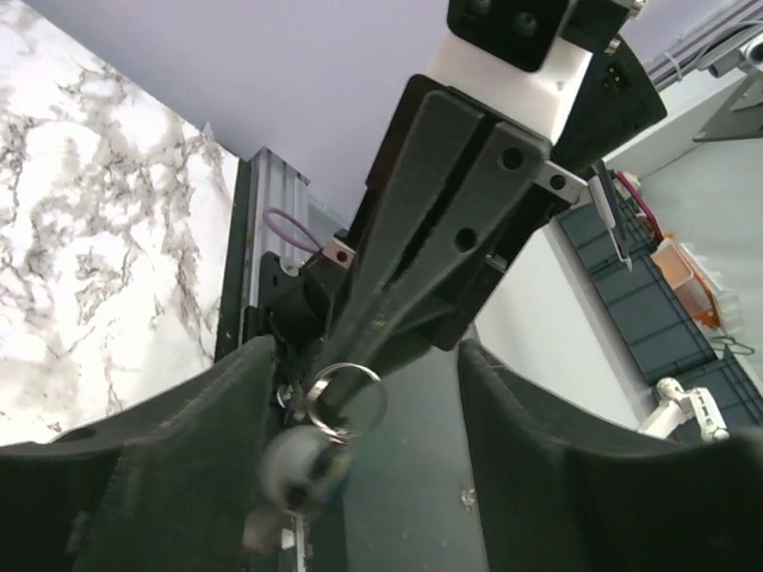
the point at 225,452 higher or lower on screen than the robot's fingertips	lower
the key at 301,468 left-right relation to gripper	left
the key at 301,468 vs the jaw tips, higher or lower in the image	lower
